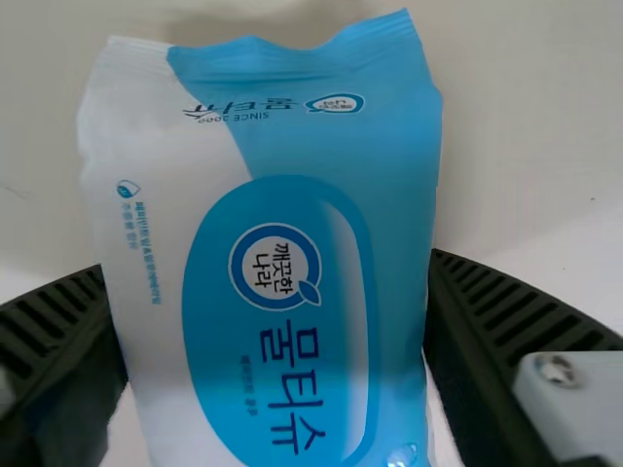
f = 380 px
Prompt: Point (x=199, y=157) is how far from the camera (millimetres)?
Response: 77 millimetres

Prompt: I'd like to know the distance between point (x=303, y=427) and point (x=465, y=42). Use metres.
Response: 0.120 metres

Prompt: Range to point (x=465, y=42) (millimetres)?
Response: 118 millimetres

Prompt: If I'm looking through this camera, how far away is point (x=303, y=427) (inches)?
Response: 3.6 inches

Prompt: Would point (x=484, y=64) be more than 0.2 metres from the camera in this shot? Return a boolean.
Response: false

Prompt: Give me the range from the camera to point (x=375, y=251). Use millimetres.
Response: 82 millimetres

